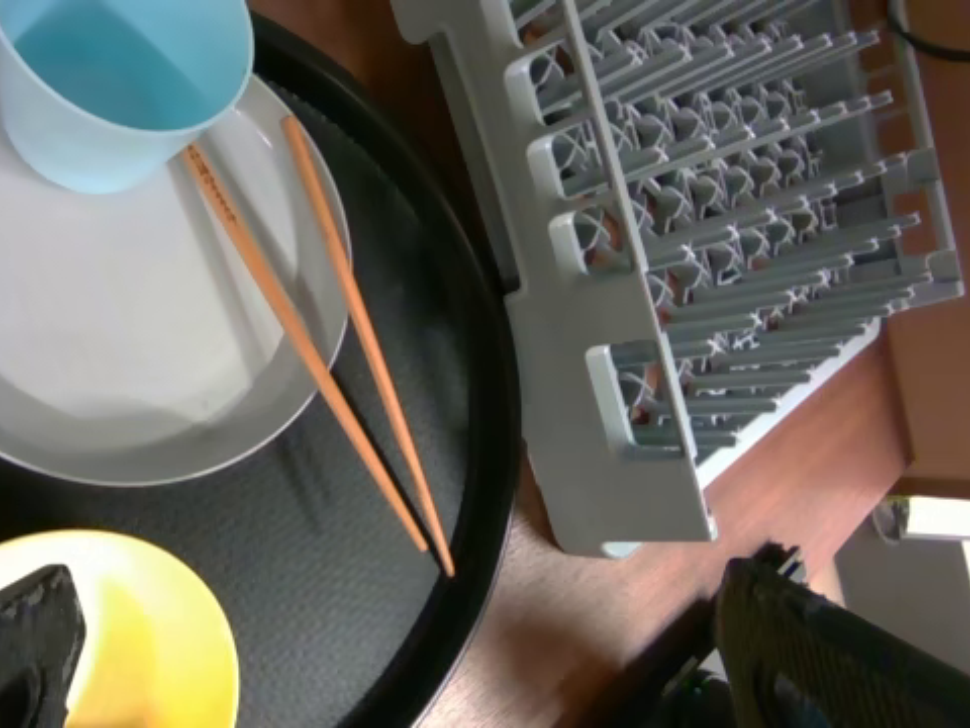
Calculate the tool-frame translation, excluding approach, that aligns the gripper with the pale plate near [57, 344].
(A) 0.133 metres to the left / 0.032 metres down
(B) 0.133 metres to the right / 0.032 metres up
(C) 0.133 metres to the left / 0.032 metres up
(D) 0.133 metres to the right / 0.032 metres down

(A)

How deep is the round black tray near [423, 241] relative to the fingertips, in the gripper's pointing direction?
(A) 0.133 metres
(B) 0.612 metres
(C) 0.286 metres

(C)

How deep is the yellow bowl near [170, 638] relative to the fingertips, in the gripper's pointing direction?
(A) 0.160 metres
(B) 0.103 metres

(B)

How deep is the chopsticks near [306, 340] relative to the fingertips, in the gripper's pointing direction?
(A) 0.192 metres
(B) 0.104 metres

(A)

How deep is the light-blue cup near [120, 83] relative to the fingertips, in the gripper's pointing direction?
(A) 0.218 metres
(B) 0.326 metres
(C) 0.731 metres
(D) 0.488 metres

(A)

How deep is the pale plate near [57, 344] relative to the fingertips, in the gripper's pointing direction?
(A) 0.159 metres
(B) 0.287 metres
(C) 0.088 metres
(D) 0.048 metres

(A)

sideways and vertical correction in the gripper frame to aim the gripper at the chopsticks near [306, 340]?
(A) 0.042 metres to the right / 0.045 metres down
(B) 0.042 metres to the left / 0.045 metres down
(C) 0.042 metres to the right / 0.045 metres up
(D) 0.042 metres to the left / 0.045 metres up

(B)

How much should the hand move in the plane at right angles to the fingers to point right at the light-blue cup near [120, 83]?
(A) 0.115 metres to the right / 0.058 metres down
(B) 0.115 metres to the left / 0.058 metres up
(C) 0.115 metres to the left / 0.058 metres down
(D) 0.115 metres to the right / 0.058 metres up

(B)

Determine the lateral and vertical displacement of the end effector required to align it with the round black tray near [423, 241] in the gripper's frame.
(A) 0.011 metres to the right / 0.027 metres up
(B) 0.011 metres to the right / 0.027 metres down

(B)

